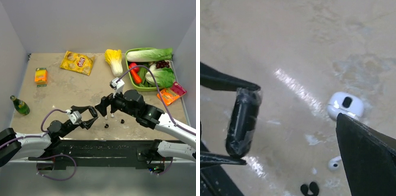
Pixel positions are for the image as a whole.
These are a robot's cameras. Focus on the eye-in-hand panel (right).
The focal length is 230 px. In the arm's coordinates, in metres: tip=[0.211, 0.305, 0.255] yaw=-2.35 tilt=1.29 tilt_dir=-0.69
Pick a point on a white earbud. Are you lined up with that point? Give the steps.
White earbud: pixel (334, 163)
Going straight down, the gripper lands at: (314, 159)
Offset right in the image ≈ 0.030 m
Offset up in the image ≈ -0.008 m
Image right, in the arm's axes = (cos(yaw), sin(yaw)) = (cos(-2.35), sin(-2.35)) = (-0.703, -0.711)
Image up, in the arm's axes = (-sin(yaw), cos(yaw)) = (0.711, -0.703)
Move = offset right × image right + offset up × image up = 0.030 × (-0.703, -0.711) + (-0.008) × (0.711, -0.703) = (-0.027, -0.016) m
Target = tip + move = (0.211, 0.305) + (-0.027, -0.016) = (0.184, 0.289) m
Distance to move = √((-0.027)² + (-0.016)²) = 0.031 m
Lined up (within 0.02 m)? 0.031 ≥ 0.02, so no
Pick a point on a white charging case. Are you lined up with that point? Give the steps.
White charging case: pixel (345, 105)
Going straight down, the gripper lands at: (314, 159)
Offset right in the image ≈ 0.056 m
Offset up in the image ≈ 0.075 m
Image right, in the arm's axes = (cos(yaw), sin(yaw)) = (cos(-2.35), sin(-2.35)) = (-0.703, -0.711)
Image up, in the arm's axes = (-sin(yaw), cos(yaw)) = (0.711, -0.703)
Move = offset right × image right + offset up × image up = 0.056 × (-0.703, -0.711) + 0.075 × (0.711, -0.703) = (0.014, -0.093) m
Target = tip + move = (0.211, 0.305) + (0.014, -0.093) = (0.225, 0.212) m
Distance to move = √(0.014² + (-0.093)²) = 0.094 m
Lined up (within 0.02 m)? 0.094 ≥ 0.02, so no
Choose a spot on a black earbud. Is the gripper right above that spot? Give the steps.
Black earbud: pixel (310, 189)
Going straight down, the gripper lands at: (314, 159)
Offset right in the image ≈ -0.007 m
Offset up in the image ≈ -0.044 m
Image right, in the arm's axes = (cos(yaw), sin(yaw)) = (cos(-2.35), sin(-2.35)) = (-0.703, -0.711)
Image up, in the arm's axes = (-sin(yaw), cos(yaw)) = (0.711, -0.703)
Move = offset right × image right + offset up × image up = -0.007 × (-0.703, -0.711) + (-0.044) × (0.711, -0.703) = (-0.026, 0.036) m
Target = tip + move = (0.211, 0.305) + (-0.026, 0.036) = (0.185, 0.341) m
Distance to move = √((-0.026)² + 0.036²) = 0.044 m
Lined up (within 0.02 m)? 0.044 ≥ 0.02, so no
